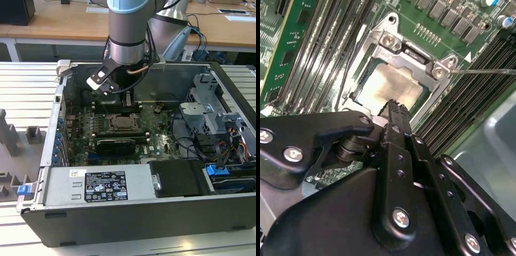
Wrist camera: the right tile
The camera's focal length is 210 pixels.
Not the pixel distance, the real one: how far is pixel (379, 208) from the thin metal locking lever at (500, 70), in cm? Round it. 16cm
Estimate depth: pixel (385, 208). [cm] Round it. 6cm
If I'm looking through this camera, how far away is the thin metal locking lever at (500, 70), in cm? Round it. 17cm
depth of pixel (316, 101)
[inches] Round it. 7in
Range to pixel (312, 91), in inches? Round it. 7in
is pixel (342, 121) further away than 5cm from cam yes
